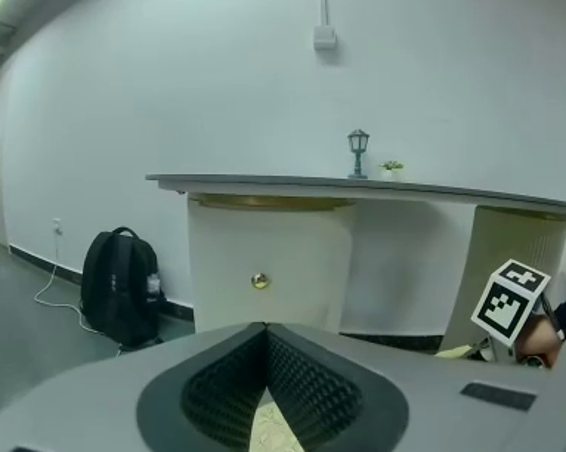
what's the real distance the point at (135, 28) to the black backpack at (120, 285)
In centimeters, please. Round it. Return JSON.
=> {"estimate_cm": 133}
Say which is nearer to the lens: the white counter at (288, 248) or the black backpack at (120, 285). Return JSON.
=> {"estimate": "white counter"}
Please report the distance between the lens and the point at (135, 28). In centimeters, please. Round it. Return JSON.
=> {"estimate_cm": 79}
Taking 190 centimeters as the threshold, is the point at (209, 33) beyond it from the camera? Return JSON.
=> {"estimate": false}
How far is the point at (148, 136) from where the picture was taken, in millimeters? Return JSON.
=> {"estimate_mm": 897}
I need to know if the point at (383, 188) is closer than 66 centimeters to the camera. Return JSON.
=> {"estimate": true}
